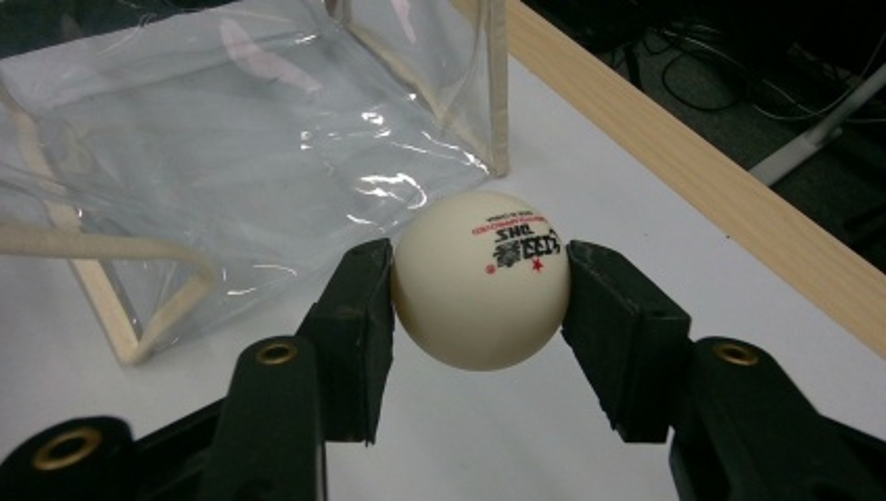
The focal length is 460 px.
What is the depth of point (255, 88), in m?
0.334
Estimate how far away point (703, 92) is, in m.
1.407
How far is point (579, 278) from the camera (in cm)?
8.6
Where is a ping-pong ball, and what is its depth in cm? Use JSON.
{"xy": [481, 264], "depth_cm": 7.9}
